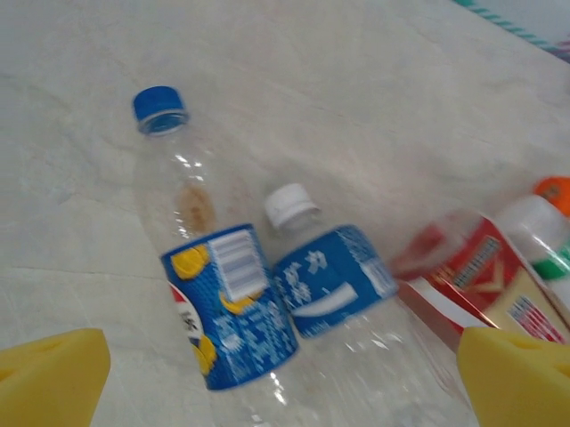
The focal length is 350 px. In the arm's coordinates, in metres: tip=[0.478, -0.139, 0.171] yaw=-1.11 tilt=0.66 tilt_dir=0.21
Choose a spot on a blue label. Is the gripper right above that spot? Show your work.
Blue label: at (232, 311)
Going straight down, the gripper lands at: (249, 314)
Offset right in the picture: about -0.009 m
Offset up in the picture: about 0.001 m
Picture right, in the arm's axes = (cos(yaw), sin(yaw)) = (cos(-1.11), sin(-1.11)) = (0.445, -0.896)
Picture up, in the arm's axes = (-sin(yaw), cos(yaw)) = (0.896, 0.445)
Move = offset right * picture right + offset up * picture up = -0.009 * (0.445, -0.896) + 0.001 * (0.896, 0.445) = (-0.003, 0.009) m
New position = tip + move = (0.478, -0.139) + (-0.003, 0.009) = (0.475, -0.130) m
Distance to move = sqrt((-0.003)^2 + 0.009^2) = 0.009 m
Lined up (within 0.02 m)? 0.009 < 0.02, so yes
